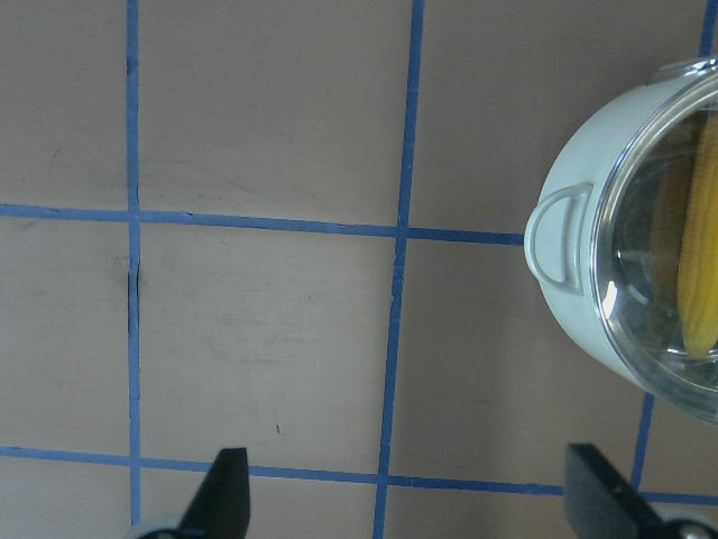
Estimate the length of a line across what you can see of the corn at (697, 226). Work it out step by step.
Actual size ≈ 16.1 cm
Edges: (697, 144), (697, 358)
Apparent size = 358 − 144 = 214 px
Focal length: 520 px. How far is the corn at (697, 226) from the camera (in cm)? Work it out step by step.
Distance = focal length × actual size ÷ apparent size = 520 × 16.1 ÷ 214 = 39.1 cm
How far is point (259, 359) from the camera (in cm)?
48.0
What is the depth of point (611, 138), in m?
0.340
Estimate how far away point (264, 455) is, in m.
0.495
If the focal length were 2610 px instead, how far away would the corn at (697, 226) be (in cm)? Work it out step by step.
Distance = focal length × actual size ÷ apparent size = 2610 × 16.1 ÷ 214 = 196.4 cm
